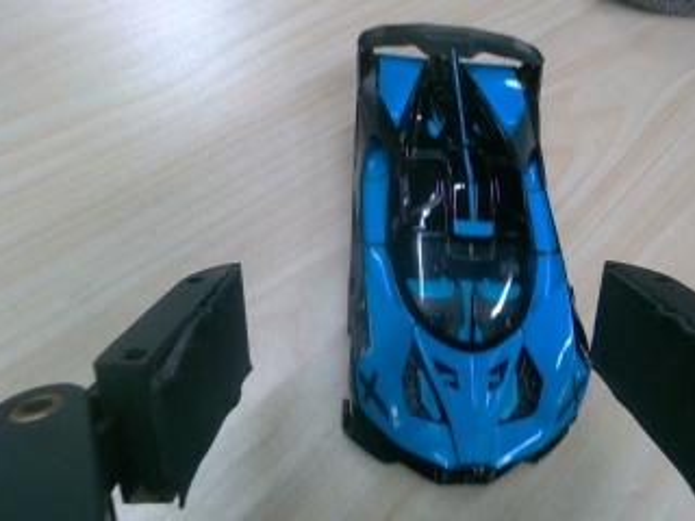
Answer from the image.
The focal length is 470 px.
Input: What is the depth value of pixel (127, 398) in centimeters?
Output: 6.4 centimetres
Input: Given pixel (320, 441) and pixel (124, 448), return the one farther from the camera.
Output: pixel (320, 441)
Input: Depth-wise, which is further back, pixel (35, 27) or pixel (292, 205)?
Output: pixel (35, 27)
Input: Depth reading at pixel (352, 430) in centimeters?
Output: 13.4 centimetres
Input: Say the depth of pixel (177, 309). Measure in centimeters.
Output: 7.8 centimetres
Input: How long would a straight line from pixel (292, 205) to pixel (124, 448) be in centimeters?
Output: 11.7 centimetres
